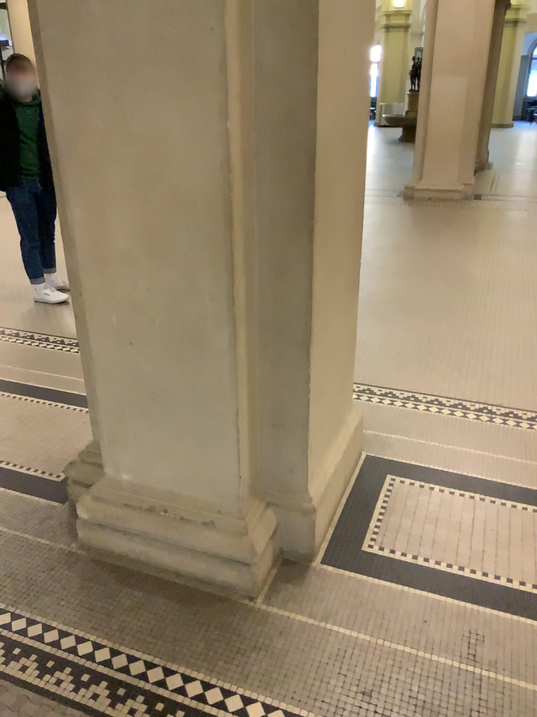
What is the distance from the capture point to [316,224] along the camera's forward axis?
170cm

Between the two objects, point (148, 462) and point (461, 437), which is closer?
point (148, 462)

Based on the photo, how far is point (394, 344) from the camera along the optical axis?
391cm

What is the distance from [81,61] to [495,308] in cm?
373

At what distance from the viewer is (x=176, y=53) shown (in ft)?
4.80

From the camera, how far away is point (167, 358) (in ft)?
6.04

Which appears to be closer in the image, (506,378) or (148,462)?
(148,462)

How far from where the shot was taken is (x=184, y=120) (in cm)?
152

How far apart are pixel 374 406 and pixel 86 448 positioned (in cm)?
147

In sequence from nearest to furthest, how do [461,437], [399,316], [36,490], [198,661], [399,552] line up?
[198,661]
[399,552]
[36,490]
[461,437]
[399,316]

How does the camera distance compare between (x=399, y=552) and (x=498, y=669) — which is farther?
(x=399, y=552)

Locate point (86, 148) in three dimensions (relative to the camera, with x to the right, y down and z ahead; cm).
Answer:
(-51, -57, 167)

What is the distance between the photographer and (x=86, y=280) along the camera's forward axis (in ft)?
6.08

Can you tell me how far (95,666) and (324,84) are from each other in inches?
68.9

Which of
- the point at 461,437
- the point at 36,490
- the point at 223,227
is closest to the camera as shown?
the point at 223,227

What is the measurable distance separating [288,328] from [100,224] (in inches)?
25.3

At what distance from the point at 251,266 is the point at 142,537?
1.04 m

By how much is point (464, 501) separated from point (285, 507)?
0.80 metres

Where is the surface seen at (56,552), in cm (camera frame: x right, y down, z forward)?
(-77, 73, 215)

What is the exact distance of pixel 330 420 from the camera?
2115 millimetres

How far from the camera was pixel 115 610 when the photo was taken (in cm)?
189

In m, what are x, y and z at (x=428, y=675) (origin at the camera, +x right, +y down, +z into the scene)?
(0.46, 0.92, 1.68)

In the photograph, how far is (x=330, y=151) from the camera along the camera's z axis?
165 centimetres
